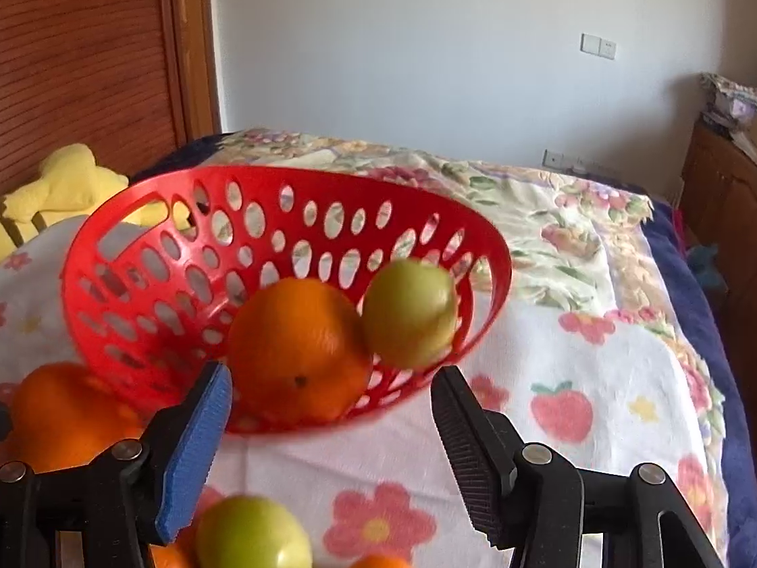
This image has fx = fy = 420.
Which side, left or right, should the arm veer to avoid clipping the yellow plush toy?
right

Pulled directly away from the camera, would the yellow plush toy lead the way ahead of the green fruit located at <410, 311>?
yes

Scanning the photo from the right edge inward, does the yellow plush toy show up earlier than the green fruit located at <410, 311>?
no

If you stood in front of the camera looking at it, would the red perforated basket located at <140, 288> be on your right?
yes

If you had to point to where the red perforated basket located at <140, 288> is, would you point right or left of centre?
left

